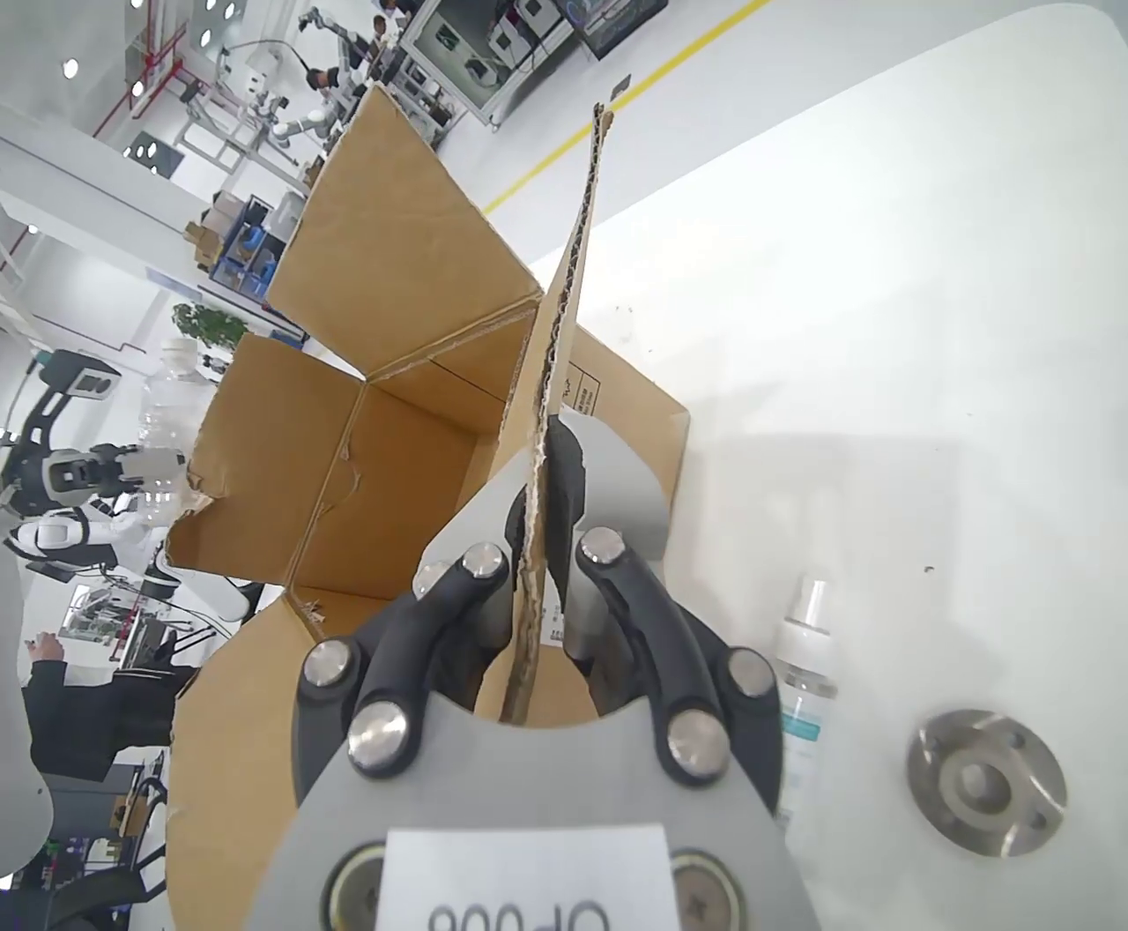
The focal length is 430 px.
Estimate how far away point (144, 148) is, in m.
5.149
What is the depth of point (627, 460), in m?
0.106
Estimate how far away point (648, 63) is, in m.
1.915
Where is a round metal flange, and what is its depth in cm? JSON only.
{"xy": [961, 793], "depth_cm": 15.2}
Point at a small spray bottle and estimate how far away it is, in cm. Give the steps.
Location: (805, 651)
Opposite edges: (806, 576), (807, 832)
Size in the image = sqrt((807 - 806)**2 + (832 - 576)**2) = 256 px
True size ~ 12.5 cm
Distance = focal length * true size / size in the image = 430 * 12.5 / 256 = 21.0 cm
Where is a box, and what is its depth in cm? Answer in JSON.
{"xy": [330, 476], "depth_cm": 41.9}
